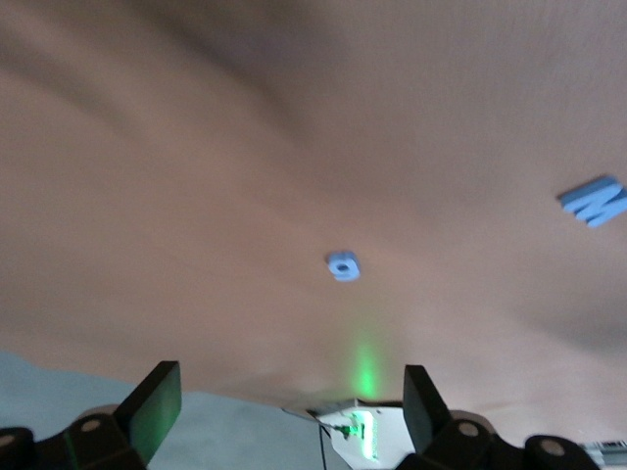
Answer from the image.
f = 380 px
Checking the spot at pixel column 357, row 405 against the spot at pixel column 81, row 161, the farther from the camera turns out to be the spot at pixel column 357, row 405.
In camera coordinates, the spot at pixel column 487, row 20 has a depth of 16.2cm.
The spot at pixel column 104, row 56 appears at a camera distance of 18.0cm.
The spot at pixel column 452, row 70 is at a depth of 18.1cm.
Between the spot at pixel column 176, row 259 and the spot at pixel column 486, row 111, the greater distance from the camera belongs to the spot at pixel column 176, row 259.
